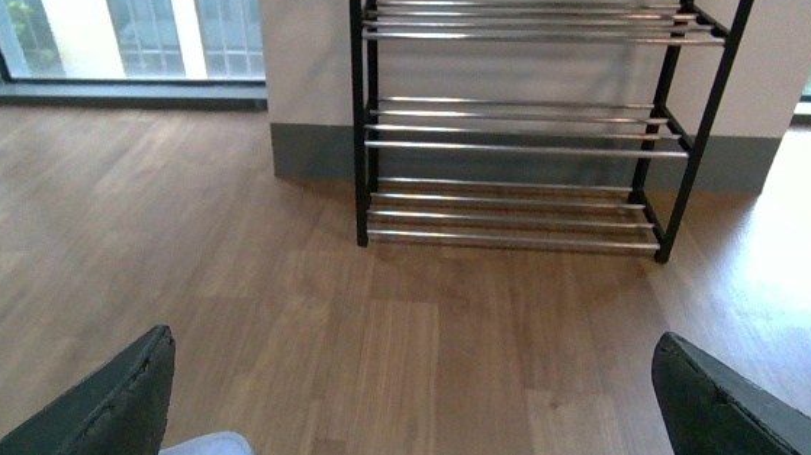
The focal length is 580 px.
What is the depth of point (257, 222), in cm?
103.5
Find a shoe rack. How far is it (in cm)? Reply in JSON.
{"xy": [401, 209], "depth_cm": 108.0}
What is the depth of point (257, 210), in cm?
106.9
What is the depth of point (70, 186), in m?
1.157
